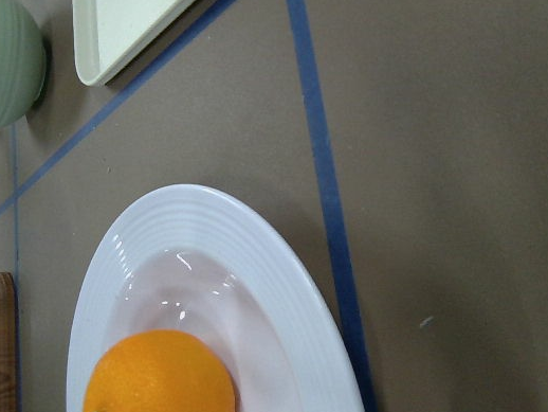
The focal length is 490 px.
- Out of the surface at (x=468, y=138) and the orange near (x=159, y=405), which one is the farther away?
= orange near (x=159, y=405)
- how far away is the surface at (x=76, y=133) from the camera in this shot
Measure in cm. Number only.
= 40.1
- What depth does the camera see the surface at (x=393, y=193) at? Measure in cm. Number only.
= 18.6
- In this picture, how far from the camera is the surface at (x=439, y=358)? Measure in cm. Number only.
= 16.7
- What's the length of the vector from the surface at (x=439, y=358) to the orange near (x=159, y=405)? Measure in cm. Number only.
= 11.3
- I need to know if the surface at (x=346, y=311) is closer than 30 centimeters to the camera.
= yes
